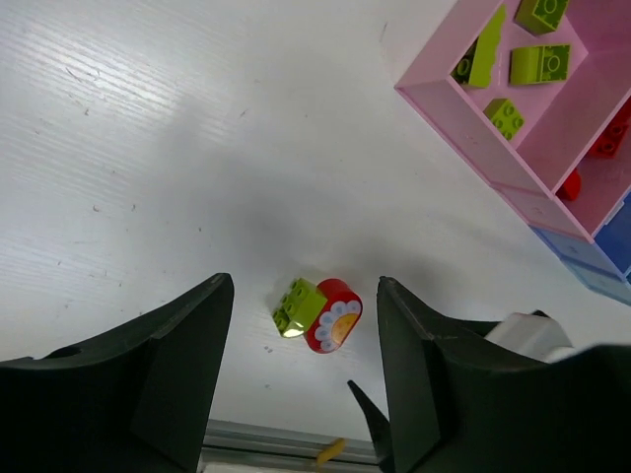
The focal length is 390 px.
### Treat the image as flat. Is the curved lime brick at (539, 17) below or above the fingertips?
Above

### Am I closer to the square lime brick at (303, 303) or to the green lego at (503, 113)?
The square lime brick

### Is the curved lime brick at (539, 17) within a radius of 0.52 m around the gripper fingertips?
Yes

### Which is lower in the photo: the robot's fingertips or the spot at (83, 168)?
The robot's fingertips

